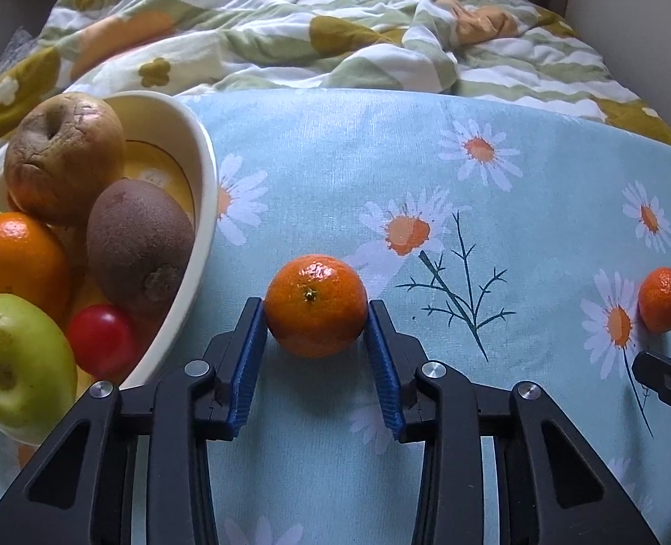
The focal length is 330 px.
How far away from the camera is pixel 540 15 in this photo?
1.905 feet

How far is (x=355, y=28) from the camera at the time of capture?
456mm

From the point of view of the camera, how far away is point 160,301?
0.352ft

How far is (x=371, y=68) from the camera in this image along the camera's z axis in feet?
1.16

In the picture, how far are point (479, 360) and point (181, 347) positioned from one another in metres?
0.13

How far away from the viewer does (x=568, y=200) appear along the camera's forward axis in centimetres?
15.5

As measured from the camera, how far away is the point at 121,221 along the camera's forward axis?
0.333 ft

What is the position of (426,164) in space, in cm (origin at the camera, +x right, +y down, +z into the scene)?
(4.9, -5.7, 16.4)

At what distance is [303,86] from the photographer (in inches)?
17.96

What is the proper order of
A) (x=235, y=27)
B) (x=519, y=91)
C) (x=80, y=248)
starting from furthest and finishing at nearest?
(x=235, y=27) > (x=519, y=91) > (x=80, y=248)

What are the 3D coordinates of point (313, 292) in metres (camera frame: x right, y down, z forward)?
(-0.007, 0.006, 0.104)

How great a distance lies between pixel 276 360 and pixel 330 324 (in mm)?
36

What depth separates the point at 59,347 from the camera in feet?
0.26

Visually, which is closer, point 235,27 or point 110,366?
point 110,366

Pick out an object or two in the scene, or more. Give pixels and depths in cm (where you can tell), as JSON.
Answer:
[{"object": "bowl", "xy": [207, 197], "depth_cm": 11.4}, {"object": "small red fruit", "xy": [102, 340], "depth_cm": 9.7}, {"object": "kiwi", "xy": [141, 245], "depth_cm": 10.1}, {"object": "table", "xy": [558, 197], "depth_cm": 15.6}, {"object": "wrinkly apple", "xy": [64, 155], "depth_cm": 9.9}, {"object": "green apple", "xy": [16, 367]}]

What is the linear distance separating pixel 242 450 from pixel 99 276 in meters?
0.09

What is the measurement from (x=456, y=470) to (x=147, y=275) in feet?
0.36

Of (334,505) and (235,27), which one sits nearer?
(334,505)
